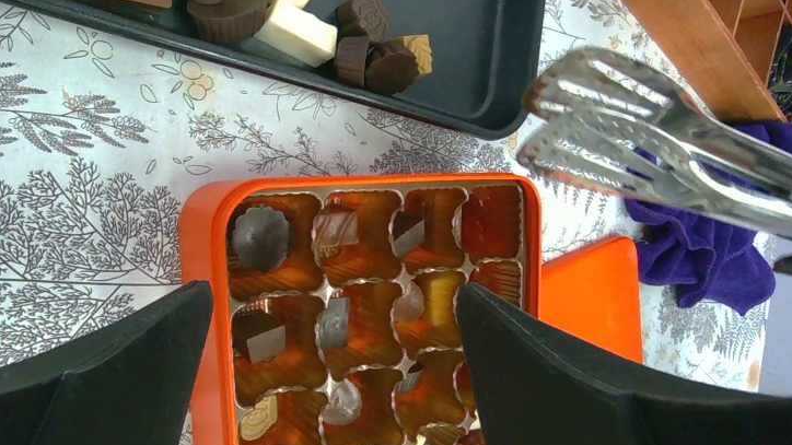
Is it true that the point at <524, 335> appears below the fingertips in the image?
yes
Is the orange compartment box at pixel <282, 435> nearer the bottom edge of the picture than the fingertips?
yes
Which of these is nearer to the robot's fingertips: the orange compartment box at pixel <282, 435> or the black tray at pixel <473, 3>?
orange compartment box
